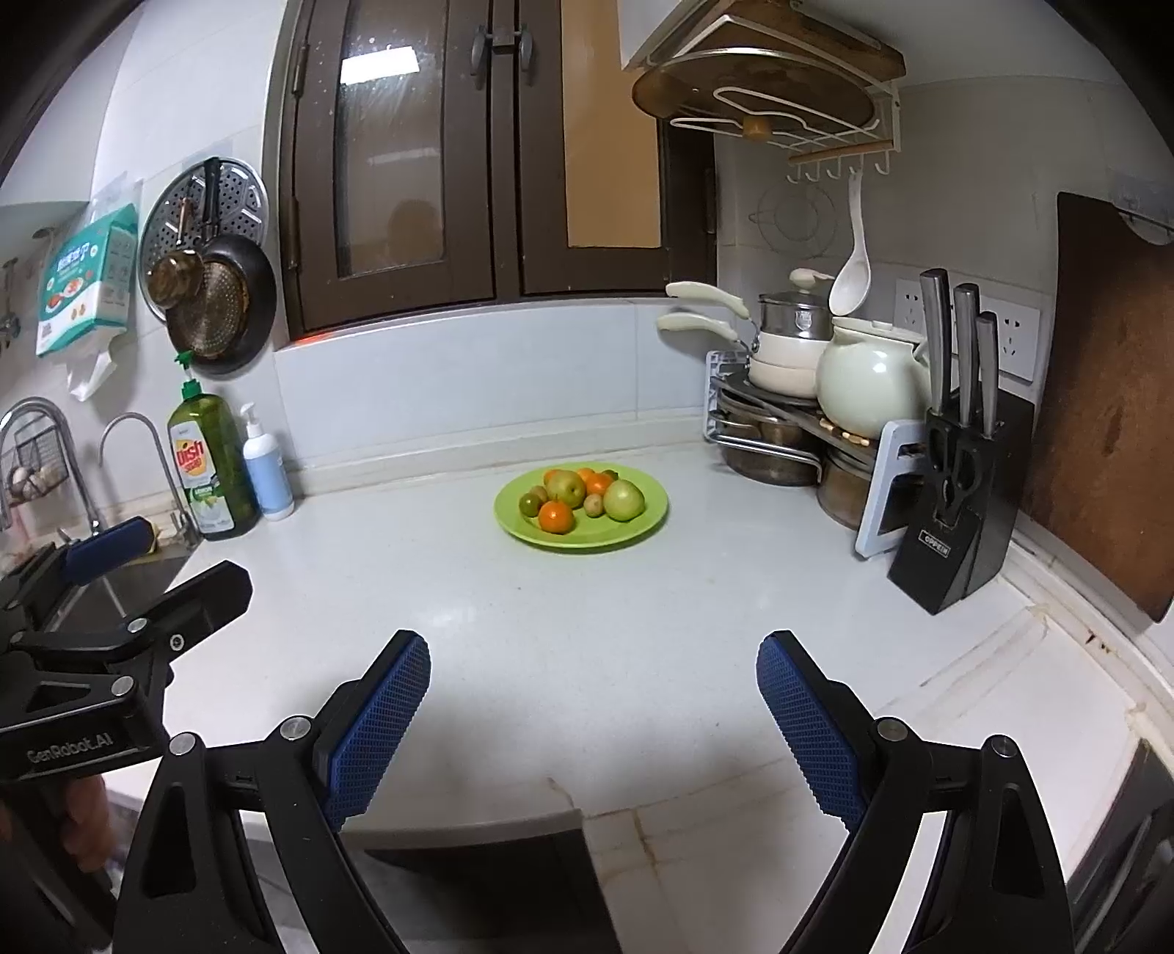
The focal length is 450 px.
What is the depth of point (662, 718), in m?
0.310
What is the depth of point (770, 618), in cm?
39.9
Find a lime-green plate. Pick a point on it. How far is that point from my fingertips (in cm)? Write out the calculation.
Where the fingertips would meet: at (597, 629), depth: about 12.9 cm
Lime-green plate: at (593, 531), depth: about 53.3 cm
Forward = object depth - fingertip depth = 53.3 - 12.9 = 40.4 cm
Right of the fingertips: about -0.2 cm
Down from the fingertips: about -0.4 cm
Straight-line distance = sqrt(forward^2 + right^2 + down^2) = sqrt(40.4^2 + (-0.2)^2 + (-0.4)^2) = 40.4 cm
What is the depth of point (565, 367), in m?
0.700
